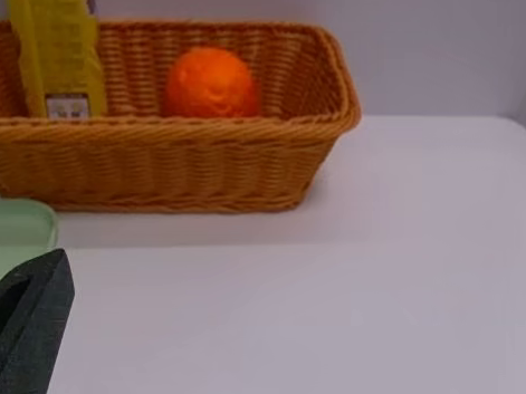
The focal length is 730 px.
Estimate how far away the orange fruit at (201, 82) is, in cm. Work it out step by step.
Real size ~ 6.3 cm
Opposite edges: (168, 82), (254, 82)
Size in pixels = 254 - 168 = 86 px
Depth = focal length * real size / size in pixels = 730 * 6.3 / 86 = 53.5 cm
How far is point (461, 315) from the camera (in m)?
0.458
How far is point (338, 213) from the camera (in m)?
0.537
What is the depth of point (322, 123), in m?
0.470
